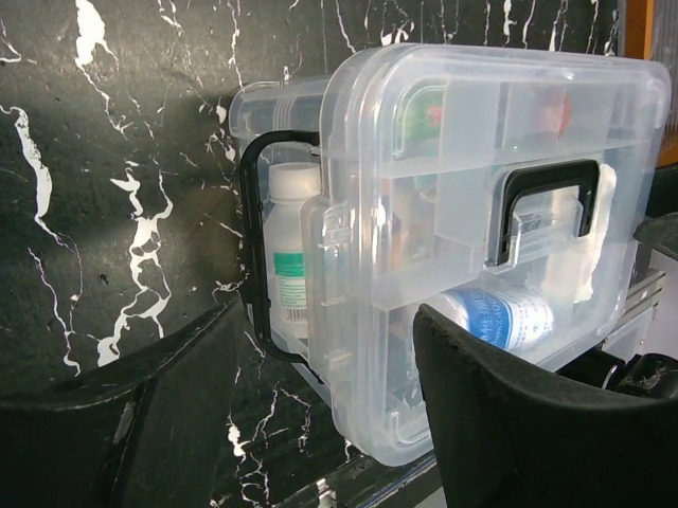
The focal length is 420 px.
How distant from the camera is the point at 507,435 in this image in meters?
0.067

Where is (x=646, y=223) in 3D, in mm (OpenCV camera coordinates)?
(181, -19, 235)

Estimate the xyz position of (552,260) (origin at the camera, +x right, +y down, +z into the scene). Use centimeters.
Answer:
(11.4, 0.2, 21.3)

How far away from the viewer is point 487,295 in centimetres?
19.3

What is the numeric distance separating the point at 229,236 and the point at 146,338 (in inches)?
2.96

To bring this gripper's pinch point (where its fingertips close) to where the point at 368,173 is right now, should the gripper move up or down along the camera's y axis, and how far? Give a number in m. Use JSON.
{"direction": "up", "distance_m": 0.045}

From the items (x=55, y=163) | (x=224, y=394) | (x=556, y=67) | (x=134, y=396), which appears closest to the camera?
(x=134, y=396)

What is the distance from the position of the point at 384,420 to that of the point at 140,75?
0.640 feet

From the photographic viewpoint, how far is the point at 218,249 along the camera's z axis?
0.247 m

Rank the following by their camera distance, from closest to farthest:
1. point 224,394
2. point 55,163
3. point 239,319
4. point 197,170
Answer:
point 224,394, point 239,319, point 55,163, point 197,170

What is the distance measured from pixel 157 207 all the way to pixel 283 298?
0.084m

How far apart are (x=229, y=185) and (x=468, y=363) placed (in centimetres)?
18.7

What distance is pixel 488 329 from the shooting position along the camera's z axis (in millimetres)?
186

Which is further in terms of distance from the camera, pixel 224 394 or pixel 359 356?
pixel 359 356

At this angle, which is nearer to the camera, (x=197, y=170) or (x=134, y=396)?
(x=134, y=396)

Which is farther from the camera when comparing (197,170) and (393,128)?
(197,170)

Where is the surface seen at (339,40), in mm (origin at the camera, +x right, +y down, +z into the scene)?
(5, -132, 253)

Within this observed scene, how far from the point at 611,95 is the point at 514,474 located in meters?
0.203

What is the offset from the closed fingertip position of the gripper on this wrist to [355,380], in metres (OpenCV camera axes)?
(0.011, 0.028, 0.008)

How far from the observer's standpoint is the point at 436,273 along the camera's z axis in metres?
0.162

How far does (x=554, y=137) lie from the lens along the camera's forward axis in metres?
0.180

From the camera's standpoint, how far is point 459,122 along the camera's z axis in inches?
5.75

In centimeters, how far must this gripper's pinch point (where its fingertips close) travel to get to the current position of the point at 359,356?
2.2

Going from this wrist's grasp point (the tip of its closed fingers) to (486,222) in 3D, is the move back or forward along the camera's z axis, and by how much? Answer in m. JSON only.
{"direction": "forward", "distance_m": 0.019}

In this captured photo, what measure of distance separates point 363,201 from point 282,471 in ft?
0.915

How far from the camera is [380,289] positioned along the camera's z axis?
14.7cm

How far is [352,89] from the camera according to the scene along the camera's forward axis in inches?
4.93
